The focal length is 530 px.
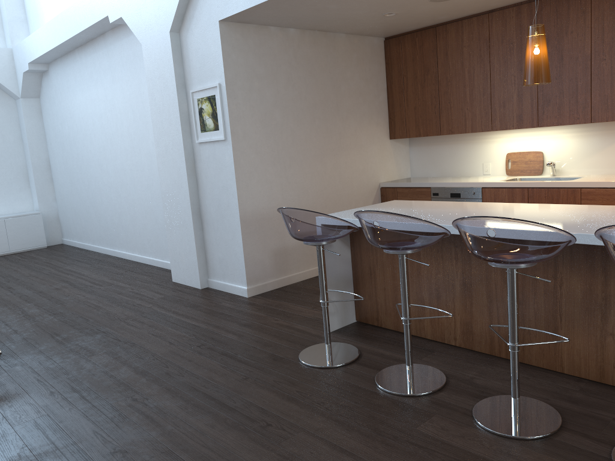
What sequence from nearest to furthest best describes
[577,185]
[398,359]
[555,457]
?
1. [555,457]
2. [398,359]
3. [577,185]

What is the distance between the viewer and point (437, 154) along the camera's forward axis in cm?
627

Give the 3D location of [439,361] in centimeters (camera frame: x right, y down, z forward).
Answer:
(81, 80, 326)

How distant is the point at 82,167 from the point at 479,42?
236 inches

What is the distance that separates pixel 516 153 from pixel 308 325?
3.02m

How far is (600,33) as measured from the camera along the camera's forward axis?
446cm

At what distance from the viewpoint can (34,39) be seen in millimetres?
7916

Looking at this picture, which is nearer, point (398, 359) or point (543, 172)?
point (398, 359)

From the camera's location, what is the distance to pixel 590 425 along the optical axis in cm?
244

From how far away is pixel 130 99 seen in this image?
660cm

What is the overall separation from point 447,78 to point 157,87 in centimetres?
301

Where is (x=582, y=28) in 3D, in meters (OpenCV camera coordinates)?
(2.36, -1.73, 4.56)

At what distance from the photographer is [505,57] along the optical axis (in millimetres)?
5098

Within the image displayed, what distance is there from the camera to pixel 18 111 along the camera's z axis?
9.11 metres

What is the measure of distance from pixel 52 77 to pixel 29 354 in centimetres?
594

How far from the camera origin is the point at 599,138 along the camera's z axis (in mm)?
4947

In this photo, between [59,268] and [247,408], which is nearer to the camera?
[247,408]

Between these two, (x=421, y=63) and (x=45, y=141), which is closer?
(x=421, y=63)

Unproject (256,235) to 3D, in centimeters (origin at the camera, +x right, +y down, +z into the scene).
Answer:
(-49, 5, 506)

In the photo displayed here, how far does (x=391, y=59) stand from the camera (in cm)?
607

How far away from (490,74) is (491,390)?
3.49 meters

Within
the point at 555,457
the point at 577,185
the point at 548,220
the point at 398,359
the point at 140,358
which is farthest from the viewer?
the point at 577,185

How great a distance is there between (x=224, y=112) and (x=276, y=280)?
5.51 ft
